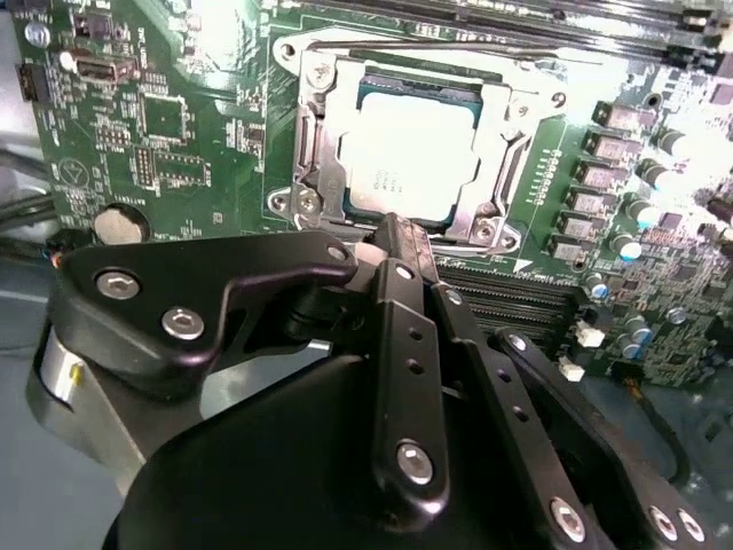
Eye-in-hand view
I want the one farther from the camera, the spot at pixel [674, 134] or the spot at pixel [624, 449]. spot at pixel [674, 134]
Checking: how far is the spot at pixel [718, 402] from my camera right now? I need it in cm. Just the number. 18.6
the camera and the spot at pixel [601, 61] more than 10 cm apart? Yes
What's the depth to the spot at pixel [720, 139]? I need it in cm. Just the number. 16.0
